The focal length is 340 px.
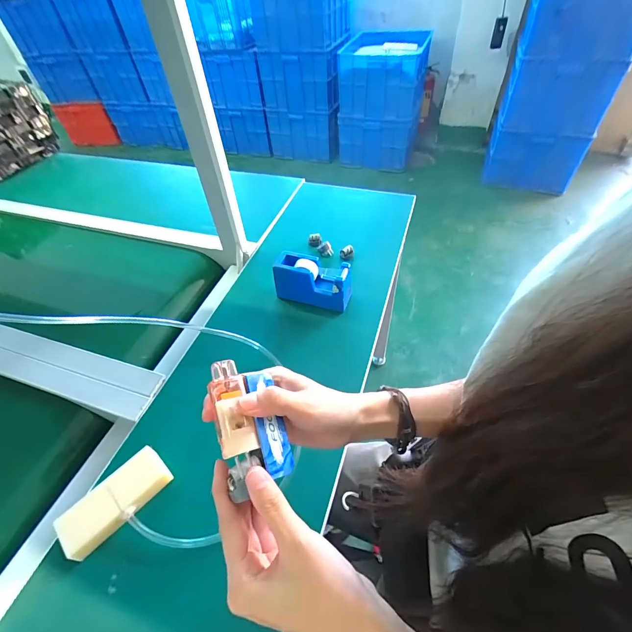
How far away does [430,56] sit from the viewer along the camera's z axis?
190.1 cm

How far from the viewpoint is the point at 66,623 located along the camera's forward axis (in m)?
0.350

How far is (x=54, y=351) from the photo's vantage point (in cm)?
58.2

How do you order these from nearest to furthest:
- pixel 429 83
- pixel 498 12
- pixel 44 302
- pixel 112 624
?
pixel 112 624, pixel 44 302, pixel 498 12, pixel 429 83

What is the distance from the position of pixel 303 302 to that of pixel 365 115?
7.126 feet

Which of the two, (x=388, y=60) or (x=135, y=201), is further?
(x=388, y=60)

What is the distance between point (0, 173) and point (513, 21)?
211.9 cm

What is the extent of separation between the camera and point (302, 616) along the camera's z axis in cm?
19.4

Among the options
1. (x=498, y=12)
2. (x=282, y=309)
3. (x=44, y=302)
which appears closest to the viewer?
(x=282, y=309)

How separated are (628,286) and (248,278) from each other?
1.898 ft

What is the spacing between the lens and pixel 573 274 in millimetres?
241

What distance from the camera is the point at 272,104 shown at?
2.512 meters

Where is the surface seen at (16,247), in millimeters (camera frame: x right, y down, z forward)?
(-990, -226, 1126)

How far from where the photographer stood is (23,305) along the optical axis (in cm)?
135.1

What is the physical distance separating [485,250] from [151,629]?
6.167 ft

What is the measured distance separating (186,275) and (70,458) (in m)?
0.395

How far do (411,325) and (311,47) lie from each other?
1594mm

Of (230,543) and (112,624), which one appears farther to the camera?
(112,624)

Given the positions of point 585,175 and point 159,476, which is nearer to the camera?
point 159,476

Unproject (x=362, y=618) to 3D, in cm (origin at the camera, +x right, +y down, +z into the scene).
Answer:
(2.6, 17.2, 19.4)

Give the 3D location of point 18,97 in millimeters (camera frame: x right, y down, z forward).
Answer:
(-865, -636, 992)

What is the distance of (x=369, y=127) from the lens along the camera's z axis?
2280 mm

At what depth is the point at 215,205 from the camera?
655 mm
